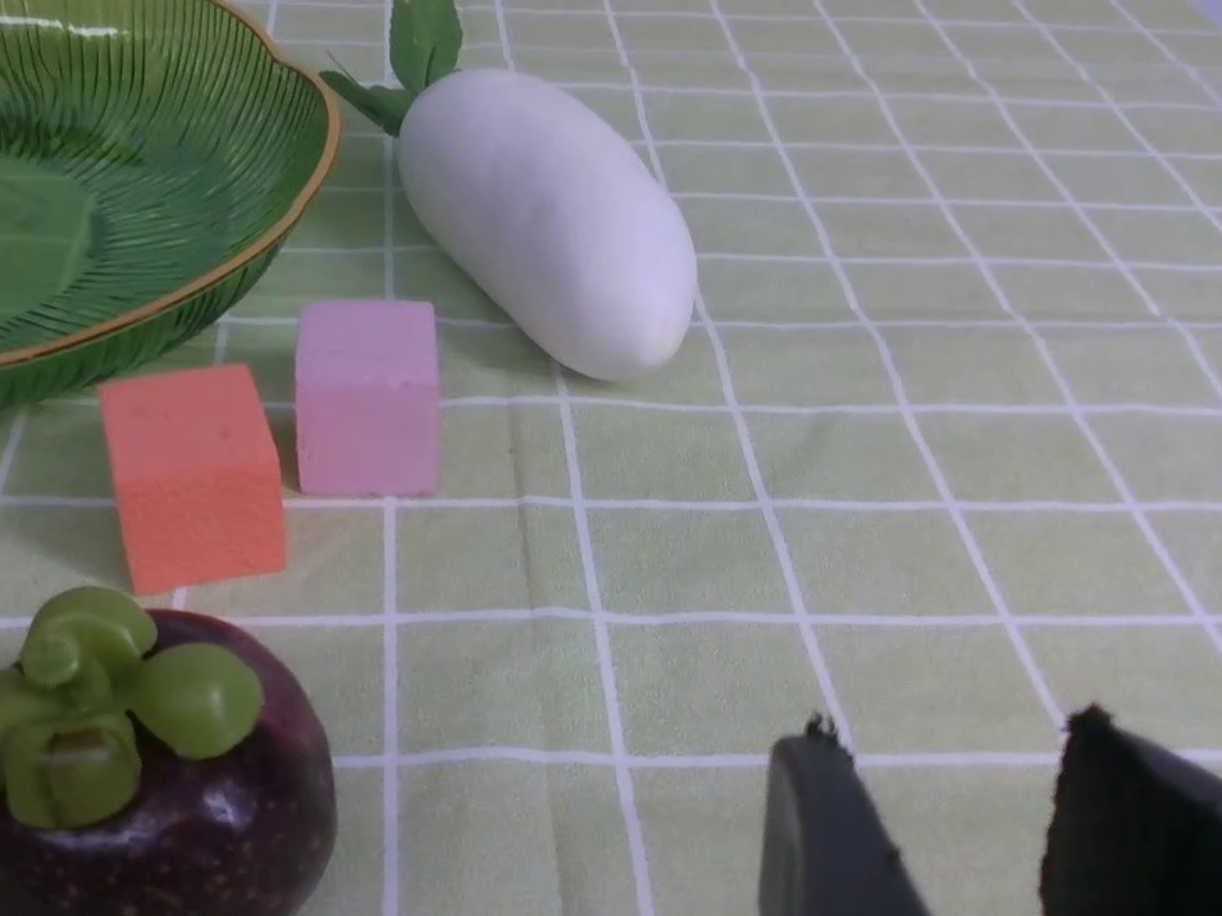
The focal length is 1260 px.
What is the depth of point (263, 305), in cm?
37.3
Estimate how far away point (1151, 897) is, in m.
0.10
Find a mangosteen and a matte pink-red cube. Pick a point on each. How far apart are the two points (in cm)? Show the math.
Mangosteen: pixel (134, 811), depth ≈ 18.8 cm
Matte pink-red cube: pixel (369, 349), depth ≈ 29.8 cm
Gap across the image ≈ 8.8 cm
Depth gap = 29.8 − 18.8 = 11.0 cm
Distance = √(gap across the image² + depth gap²) = √(8.8² + 11.0²) = 14.1 cm
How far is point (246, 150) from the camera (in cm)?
40.1
